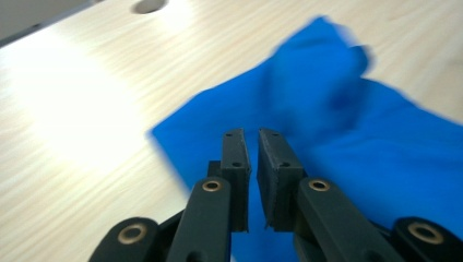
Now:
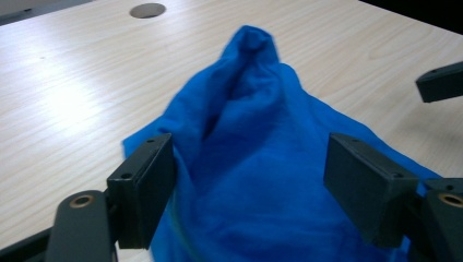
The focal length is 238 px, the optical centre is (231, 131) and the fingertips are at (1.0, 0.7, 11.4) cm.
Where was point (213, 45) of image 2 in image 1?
[219, 31]
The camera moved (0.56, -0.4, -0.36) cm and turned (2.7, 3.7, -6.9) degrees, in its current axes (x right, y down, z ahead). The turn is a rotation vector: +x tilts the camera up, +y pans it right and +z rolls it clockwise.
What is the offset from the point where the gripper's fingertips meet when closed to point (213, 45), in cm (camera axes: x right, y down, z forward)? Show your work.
Match in image 1: (219, 31)
Lens distortion: small
With the camera's turn undone = (219, 31) rotated by (-2.7, -3.7, 6.9) degrees = (215, 42)
Parallax in y = 42 - 45 = -3 px, too small to triangulate
Depth ≈ 26.8 cm
Right of the camera = (x - centre x) * depth / focal length = (213 - 231) * 26.8 / 238 = -2.0 cm
Down from the camera = (y - centre y) * depth / focal length = (45 - 131) * 26.8 / 238 = -9.7 cm
From the fingertips = (right, down, depth) - fingertips = (-2.0, -9.7, 26.8) - (1.0, 0.7, 11.4) = (-3.0, -10.4, 15.4) cm
Between the fingers? no
